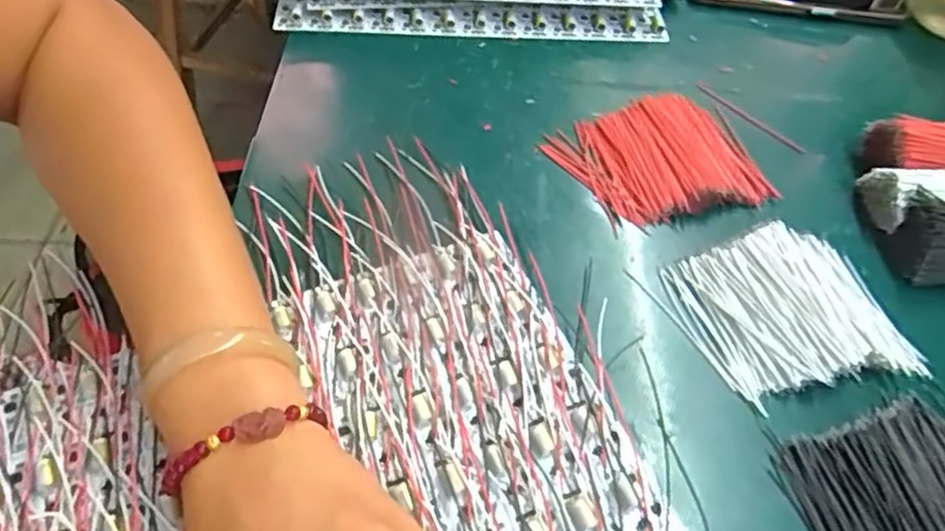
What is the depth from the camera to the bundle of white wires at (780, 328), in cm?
34.8
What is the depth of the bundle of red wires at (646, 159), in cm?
41.8
